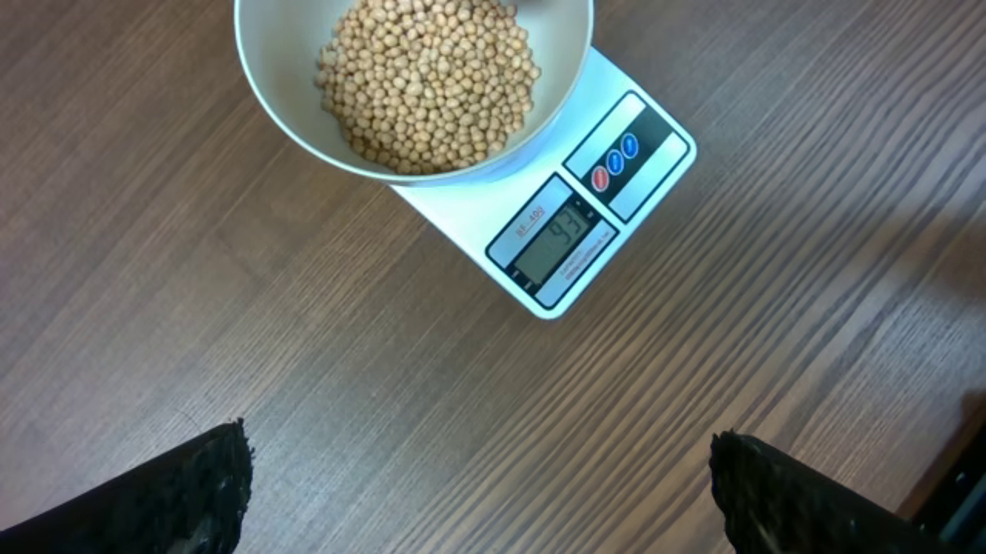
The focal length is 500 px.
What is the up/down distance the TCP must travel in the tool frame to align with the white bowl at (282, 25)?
Up 7.7 cm

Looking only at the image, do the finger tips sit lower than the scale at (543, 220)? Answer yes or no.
Yes

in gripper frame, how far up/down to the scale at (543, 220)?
Down 3.1 cm

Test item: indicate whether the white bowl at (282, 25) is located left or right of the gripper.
Left

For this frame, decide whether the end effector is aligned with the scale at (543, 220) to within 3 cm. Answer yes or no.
No

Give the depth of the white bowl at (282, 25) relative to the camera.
25.2 cm

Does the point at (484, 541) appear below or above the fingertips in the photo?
Below

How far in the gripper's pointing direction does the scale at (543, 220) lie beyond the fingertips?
21.9 cm

